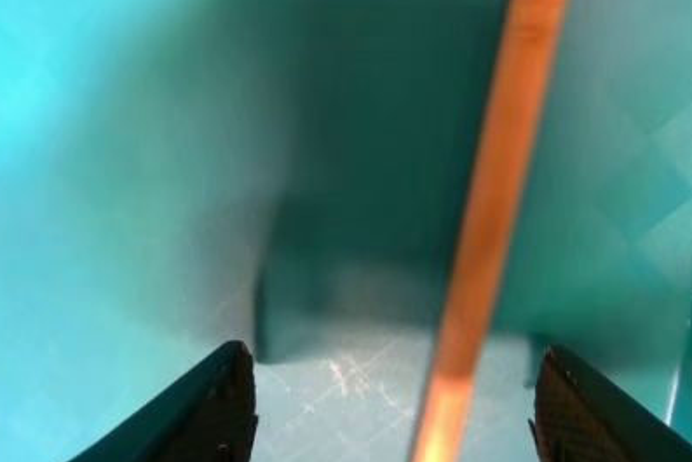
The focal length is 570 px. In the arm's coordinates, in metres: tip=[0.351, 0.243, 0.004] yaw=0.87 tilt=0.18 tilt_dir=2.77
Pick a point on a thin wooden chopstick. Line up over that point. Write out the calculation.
Thin wooden chopstick: pixel (511, 152)
Spot straight below the gripper: (392, 356)
Error right in the image: about 0.018 m
Error up in the image: about 0.037 m
Image right, in the arm's axes = (cos(yaw), sin(yaw)) = (cos(0.87), sin(0.87)) = (0.645, 0.764)
Image up, in the arm's axes = (-sin(yaw), cos(yaw)) = (-0.764, 0.645)
Move = error right * image right + error up * image up = 0.018 * (0.645, 0.764) + 0.037 * (-0.764, 0.645) = (-0.017, 0.038) m
New position = tip + move = (0.351, 0.243) + (-0.017, 0.038) = (0.334, 0.281) m
Length of the move = sqrt((-0.017)^2 + 0.038^2) = 0.042 m
Lined up before the move (within 0.02 m)? 0.042 >= 0.02, so no
